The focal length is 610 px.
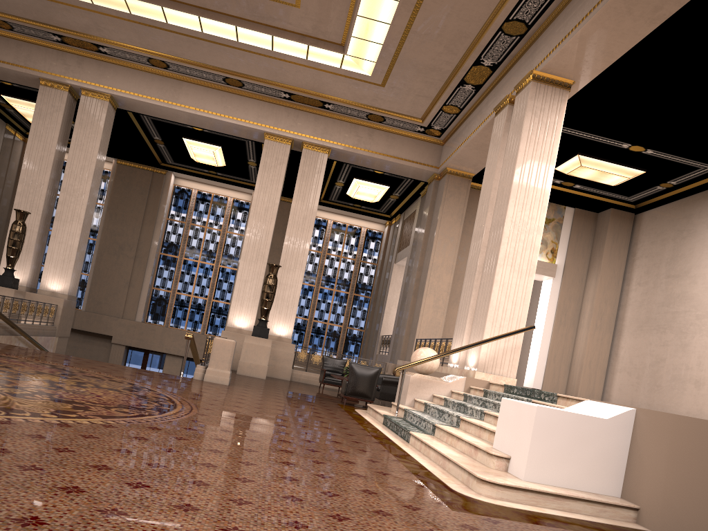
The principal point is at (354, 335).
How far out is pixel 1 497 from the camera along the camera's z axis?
2716mm

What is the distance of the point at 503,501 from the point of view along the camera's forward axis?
16.2 feet

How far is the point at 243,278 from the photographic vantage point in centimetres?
1615

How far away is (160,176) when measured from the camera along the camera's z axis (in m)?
22.4

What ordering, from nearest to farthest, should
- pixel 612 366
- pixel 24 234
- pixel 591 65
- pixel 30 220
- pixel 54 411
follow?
pixel 54 411 → pixel 591 65 → pixel 24 234 → pixel 30 220 → pixel 612 366

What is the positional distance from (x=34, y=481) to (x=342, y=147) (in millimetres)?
14573

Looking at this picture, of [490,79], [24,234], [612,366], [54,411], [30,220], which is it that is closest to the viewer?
[54,411]

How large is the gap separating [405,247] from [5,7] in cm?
1255

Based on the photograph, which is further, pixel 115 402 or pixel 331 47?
pixel 331 47

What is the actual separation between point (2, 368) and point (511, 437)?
5.82 m

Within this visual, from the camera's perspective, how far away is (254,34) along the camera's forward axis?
42.9 ft

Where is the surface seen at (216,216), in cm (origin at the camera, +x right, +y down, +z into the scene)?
(-525, -454, 2329)

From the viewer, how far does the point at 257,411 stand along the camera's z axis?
307 inches

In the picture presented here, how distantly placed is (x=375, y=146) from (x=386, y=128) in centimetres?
57

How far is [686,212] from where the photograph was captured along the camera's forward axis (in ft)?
48.7

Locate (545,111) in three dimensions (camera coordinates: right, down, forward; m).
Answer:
(3.31, -3.86, 10.52)

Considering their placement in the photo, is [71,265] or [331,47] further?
[71,265]

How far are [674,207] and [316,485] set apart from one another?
47.7 feet

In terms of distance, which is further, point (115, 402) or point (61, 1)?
point (61, 1)

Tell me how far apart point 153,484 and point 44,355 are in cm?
735

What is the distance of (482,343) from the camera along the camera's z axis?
31.6 feet

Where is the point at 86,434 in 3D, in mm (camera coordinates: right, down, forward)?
(-1931, 714, 4389)

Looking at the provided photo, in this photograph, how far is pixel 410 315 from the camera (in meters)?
16.7
